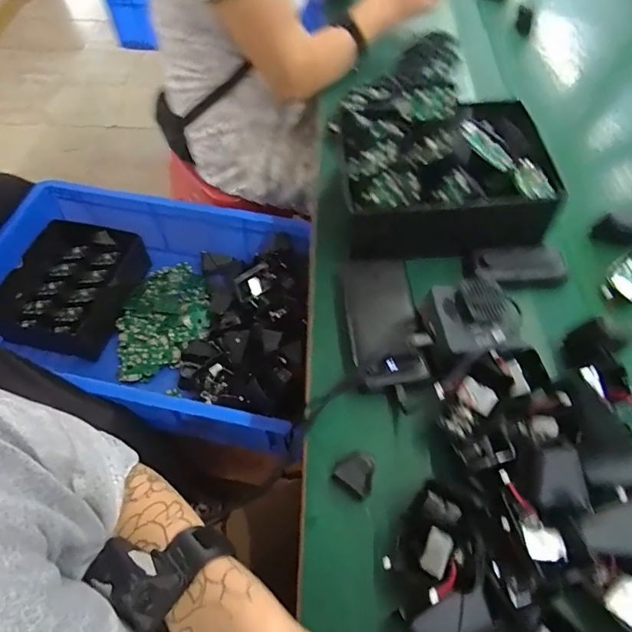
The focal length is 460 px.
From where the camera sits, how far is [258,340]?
2.490 ft

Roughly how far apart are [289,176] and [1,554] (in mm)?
850

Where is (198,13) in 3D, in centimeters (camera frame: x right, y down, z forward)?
(-18.7, -48.2, 73.1)

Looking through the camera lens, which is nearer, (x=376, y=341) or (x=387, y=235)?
(x=376, y=341)

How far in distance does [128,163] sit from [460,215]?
66.46 inches

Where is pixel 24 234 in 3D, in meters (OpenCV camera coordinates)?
(-0.538, -0.151, 0.849)

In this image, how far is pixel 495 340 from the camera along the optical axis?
42.9 centimetres

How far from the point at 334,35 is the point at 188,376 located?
23.43 inches

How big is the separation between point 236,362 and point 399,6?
66.8 centimetres

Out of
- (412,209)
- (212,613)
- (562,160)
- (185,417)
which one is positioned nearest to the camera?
(212,613)

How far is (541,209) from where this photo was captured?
50.1 centimetres

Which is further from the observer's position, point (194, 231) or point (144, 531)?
point (194, 231)

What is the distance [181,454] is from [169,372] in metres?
0.147

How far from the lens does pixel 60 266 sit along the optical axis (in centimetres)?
91.5

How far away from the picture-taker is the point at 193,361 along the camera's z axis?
79.1 centimetres

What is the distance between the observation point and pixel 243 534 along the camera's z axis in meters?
0.543

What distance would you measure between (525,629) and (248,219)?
0.724 meters

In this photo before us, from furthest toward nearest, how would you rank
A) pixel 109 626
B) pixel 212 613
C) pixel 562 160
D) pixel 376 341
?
pixel 562 160 → pixel 376 341 → pixel 212 613 → pixel 109 626

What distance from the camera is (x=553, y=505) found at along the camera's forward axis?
1.115ft

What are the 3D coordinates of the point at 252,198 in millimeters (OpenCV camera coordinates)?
(-133, -247, 964)

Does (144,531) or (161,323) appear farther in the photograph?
(161,323)

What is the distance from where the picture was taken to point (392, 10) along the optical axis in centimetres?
78.7

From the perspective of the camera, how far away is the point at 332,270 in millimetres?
535
